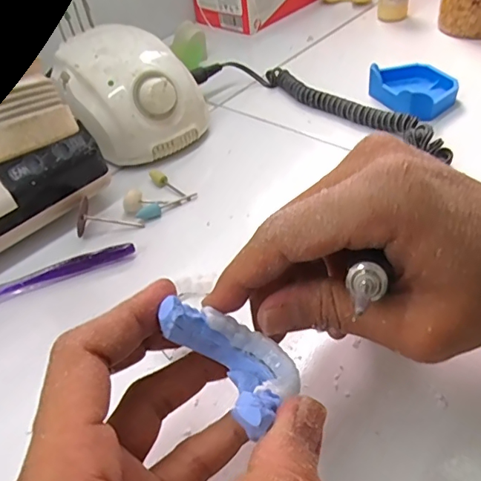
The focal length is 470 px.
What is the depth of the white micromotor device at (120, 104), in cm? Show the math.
Edges: (91, 28), (171, 155)
Physical size ≈ 13.6 cm
Apparent size = √((171 - 91)² + (155 - 28)²) = 150 px
Depth = focal length · physical size / apparent size = 470 · 13.6 / 150 = 42.6 cm
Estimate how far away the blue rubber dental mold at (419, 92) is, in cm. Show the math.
Edges: (369, 72), (455, 101)
Physical size ≈ 8.4 cm
Apparent size = √((455 - 369)² + (101 - 72)²) = 91 px
Depth = focal length · physical size / apparent size = 470 · 8.4 / 91 = 43.4 cm
